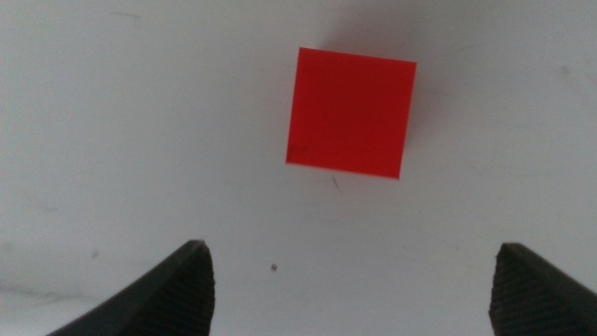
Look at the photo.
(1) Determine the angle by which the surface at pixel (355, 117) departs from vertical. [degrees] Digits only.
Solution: 90
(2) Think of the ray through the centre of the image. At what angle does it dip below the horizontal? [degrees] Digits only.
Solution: 79
